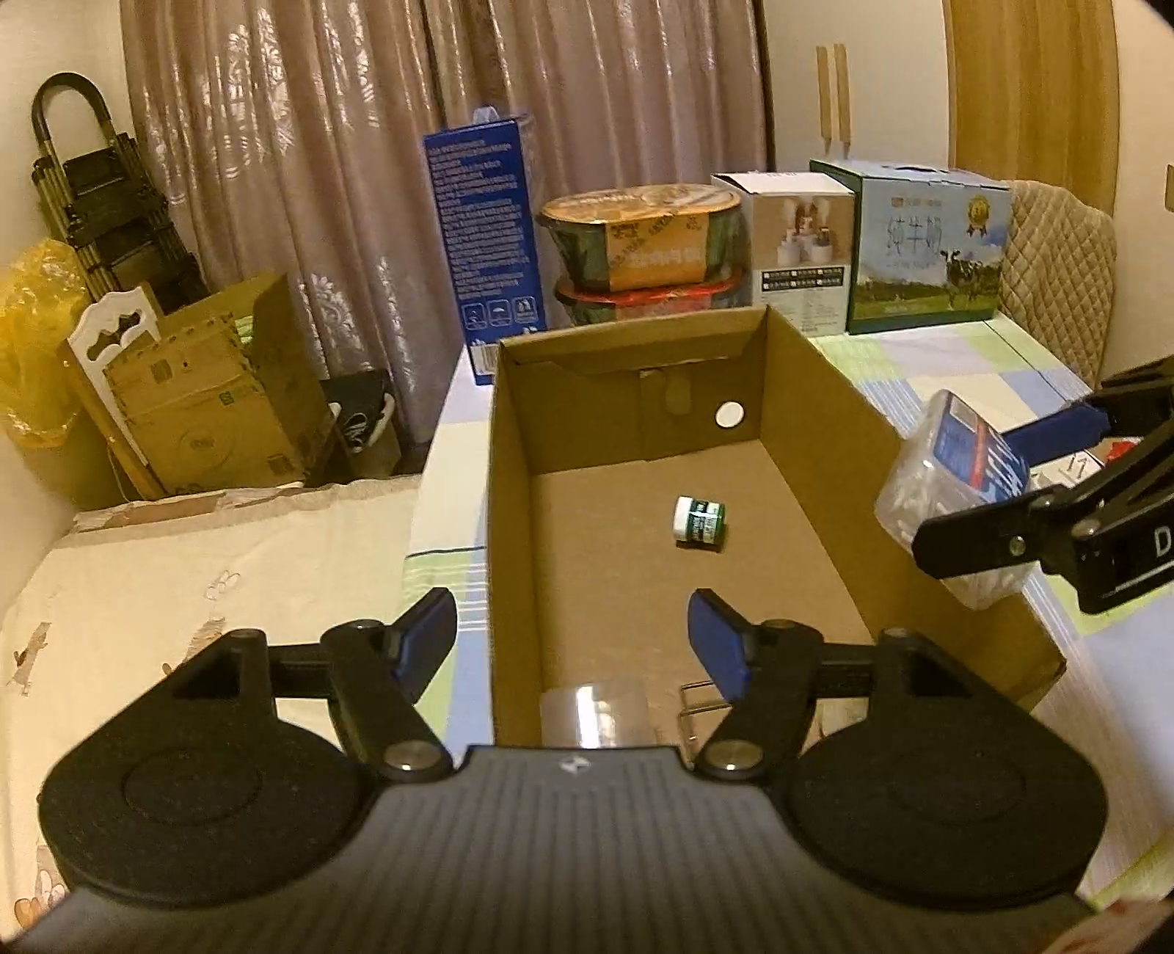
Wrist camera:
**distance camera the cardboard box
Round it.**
The depth is 0.36 meters.

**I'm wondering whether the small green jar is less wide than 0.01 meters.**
No

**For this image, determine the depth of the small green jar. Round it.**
0.37 meters, roughly.

